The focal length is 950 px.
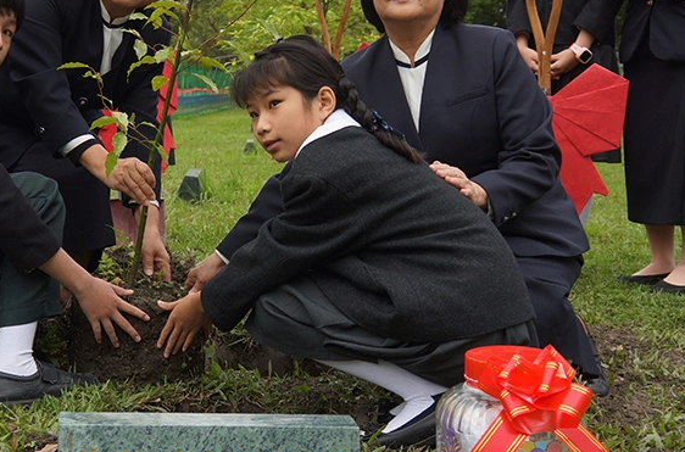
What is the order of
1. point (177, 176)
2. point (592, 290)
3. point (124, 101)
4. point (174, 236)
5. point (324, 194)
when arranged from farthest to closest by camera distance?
point (177, 176), point (174, 236), point (592, 290), point (124, 101), point (324, 194)

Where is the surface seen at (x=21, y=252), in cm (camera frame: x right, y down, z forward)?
(-88, 7, 255)

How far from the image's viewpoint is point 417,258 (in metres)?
2.34

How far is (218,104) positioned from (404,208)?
24.9 meters

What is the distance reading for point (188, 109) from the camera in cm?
2360

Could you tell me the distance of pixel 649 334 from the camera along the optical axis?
363 centimetres

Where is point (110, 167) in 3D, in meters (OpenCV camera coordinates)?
(-0.64, -0.16, 2.57)

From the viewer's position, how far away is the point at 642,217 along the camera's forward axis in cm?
439

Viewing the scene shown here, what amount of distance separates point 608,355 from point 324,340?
1.37 m

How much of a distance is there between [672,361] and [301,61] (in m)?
1.79

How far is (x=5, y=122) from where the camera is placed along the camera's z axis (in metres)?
3.09

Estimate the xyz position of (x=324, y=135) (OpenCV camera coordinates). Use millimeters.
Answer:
(-45, -224, 2348)

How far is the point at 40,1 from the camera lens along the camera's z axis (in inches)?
114

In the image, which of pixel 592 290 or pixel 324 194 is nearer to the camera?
pixel 324 194

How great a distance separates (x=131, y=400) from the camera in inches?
102

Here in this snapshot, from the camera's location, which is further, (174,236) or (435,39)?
(174,236)

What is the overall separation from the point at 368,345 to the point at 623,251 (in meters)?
3.37

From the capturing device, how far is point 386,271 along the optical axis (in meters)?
2.35

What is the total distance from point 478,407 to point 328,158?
706 millimetres

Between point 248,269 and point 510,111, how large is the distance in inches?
36.9

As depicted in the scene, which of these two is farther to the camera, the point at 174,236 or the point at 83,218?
the point at 174,236

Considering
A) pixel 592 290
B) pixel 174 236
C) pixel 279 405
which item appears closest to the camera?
pixel 279 405

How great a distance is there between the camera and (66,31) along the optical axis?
2983 mm
